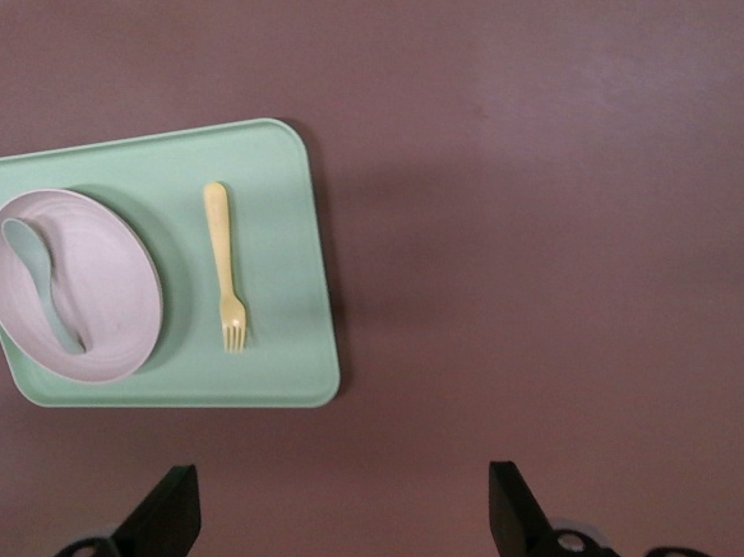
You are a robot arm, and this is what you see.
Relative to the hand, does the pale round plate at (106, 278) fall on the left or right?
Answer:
Going by the photo, left.
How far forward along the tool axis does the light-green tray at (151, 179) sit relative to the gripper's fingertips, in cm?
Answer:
It's 30.3 cm.
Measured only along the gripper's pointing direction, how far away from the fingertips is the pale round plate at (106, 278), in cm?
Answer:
33.2 cm from the fingertips.
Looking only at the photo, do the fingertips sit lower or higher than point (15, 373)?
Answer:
In the photo, the fingertips appear lower than point (15, 373).
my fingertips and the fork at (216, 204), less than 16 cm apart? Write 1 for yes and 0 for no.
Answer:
0
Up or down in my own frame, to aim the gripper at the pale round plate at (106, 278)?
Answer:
Shift up.
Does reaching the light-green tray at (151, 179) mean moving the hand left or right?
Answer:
Left, judging by the image.
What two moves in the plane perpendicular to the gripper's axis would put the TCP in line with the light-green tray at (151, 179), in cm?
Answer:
It's 19.2 cm left and 12.7 cm up in the gripper's frame.
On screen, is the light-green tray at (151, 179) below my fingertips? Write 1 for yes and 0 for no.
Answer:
0.
